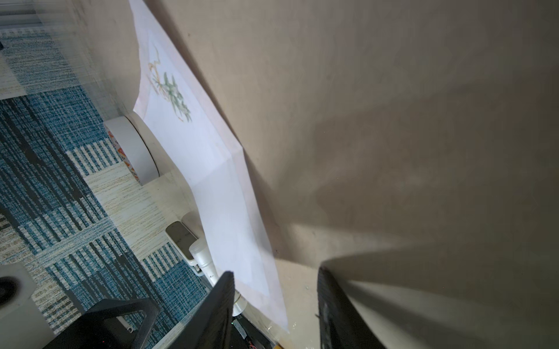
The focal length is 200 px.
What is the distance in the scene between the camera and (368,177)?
0.184 feet

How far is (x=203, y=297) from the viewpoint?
63.7cm

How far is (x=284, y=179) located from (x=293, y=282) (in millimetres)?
79

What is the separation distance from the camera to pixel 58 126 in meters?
0.49

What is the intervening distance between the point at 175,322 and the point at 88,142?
0.53 m

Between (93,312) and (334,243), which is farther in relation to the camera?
(93,312)

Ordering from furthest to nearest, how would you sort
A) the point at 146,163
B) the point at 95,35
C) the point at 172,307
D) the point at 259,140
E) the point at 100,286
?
the point at 172,307 > the point at 100,286 > the point at 146,163 > the point at 95,35 > the point at 259,140

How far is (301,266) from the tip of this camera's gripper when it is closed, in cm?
2.1

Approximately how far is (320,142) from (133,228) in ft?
2.17

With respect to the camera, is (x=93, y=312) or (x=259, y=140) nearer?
(x=259, y=140)

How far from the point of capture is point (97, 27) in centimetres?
16.7

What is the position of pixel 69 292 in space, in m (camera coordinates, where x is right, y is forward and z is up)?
(-0.493, 0.467, -0.267)

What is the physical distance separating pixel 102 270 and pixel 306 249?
64.8cm

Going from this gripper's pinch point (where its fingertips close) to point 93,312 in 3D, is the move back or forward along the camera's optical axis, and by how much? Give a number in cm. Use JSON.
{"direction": "forward", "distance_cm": 9.7}

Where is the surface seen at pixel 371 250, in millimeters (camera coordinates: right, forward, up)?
(33, 68, -25)

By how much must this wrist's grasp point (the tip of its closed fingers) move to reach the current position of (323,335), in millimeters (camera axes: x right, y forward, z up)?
(22, -7, -17)

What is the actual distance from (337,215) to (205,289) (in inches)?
28.04

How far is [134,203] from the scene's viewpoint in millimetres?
559

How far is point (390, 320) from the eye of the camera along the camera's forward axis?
0.08 meters

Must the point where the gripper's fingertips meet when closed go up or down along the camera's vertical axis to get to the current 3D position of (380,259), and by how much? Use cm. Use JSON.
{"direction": "up", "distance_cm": 2.3}

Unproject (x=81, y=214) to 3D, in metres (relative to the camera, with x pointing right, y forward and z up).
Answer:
(-0.490, 0.494, -0.099)

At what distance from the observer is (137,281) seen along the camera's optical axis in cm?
54.3

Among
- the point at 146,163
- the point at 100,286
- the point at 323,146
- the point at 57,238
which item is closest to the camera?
the point at 323,146

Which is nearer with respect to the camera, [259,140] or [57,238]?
[259,140]

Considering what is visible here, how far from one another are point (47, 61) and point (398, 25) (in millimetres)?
785

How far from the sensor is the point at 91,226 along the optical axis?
0.50 metres

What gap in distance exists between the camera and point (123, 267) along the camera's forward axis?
0.53m
